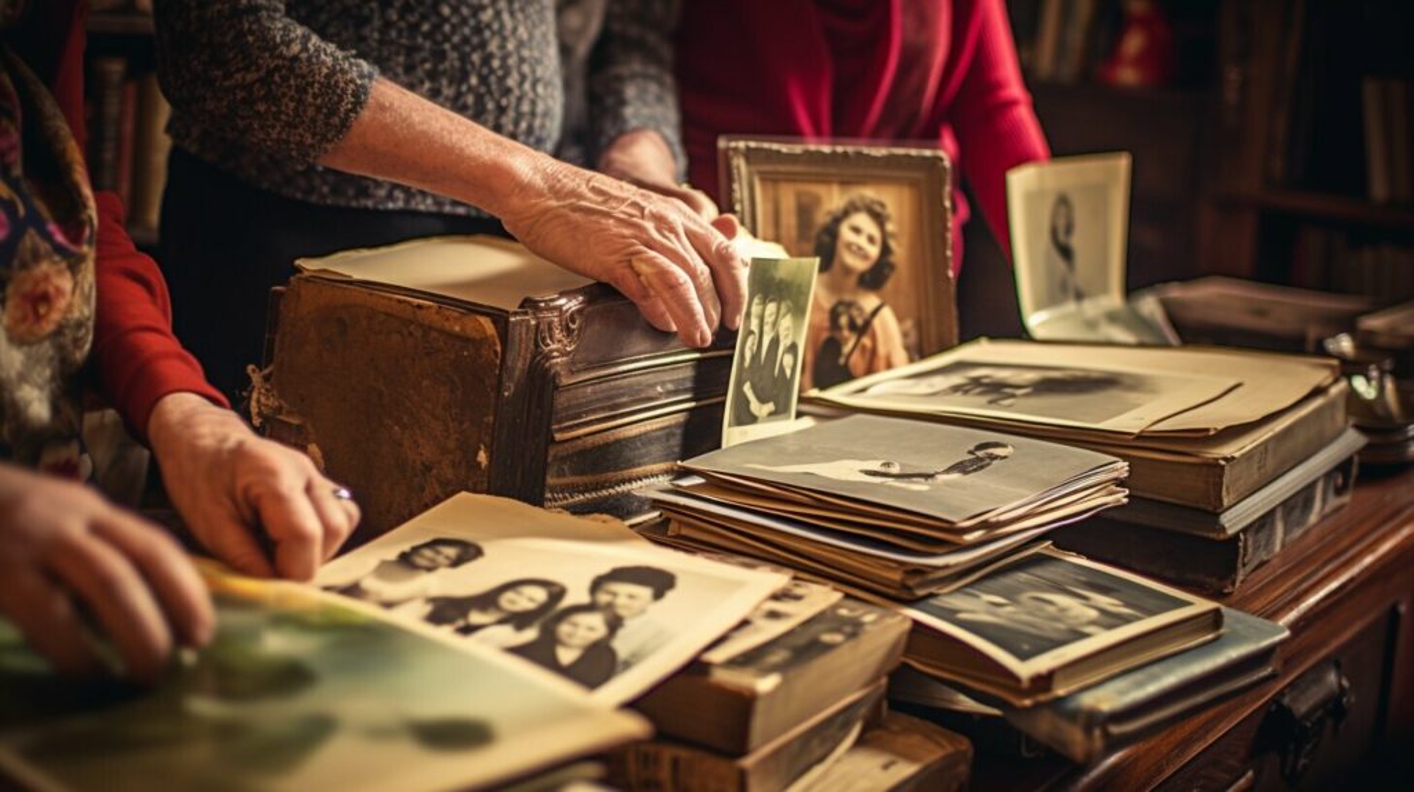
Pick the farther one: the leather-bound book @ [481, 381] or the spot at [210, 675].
The leather-bound book @ [481, 381] is further away.
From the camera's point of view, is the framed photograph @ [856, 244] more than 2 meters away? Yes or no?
no
